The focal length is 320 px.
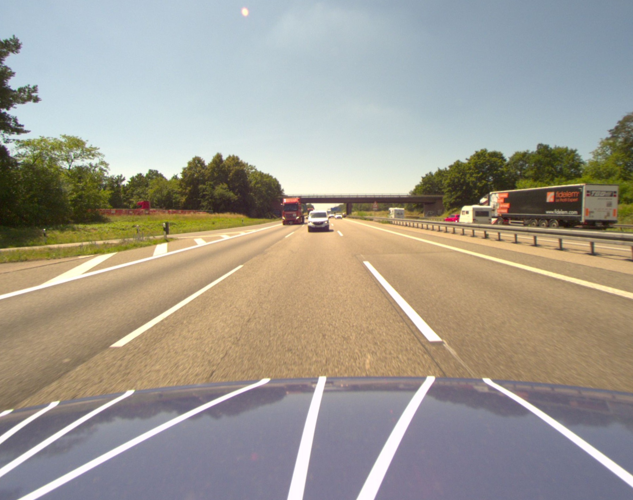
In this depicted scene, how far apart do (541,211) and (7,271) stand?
36.0 m

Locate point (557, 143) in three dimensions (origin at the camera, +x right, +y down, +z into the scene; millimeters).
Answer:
(59712, -26270, 75439)

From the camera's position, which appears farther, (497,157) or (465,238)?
(497,157)

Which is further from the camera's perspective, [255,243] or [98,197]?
[98,197]

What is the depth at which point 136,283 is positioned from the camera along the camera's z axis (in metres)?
8.27

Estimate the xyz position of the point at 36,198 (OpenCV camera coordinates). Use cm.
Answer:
(-2447, -460, 2823)

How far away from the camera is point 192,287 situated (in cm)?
770

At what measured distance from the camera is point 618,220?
21905mm

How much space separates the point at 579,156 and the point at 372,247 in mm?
89387

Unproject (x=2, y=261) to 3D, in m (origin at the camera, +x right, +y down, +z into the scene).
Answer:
(-11.17, 0.36, 11.78)

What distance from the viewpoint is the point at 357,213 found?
256ft

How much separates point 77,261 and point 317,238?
12.0 metres

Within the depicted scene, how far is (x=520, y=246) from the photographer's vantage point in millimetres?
13439

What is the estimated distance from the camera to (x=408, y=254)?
470 inches

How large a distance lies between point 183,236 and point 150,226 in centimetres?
1298

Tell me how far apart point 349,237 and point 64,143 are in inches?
1082

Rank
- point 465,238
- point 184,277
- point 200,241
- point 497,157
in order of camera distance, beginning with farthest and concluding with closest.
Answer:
point 497,157, point 200,241, point 465,238, point 184,277

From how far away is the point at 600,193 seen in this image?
22365 mm

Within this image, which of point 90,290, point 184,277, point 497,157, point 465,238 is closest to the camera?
point 90,290

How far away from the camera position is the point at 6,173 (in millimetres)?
26815

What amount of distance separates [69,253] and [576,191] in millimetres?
33712

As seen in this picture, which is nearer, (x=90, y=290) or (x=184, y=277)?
(x=90, y=290)

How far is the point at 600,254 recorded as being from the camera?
35.0 ft
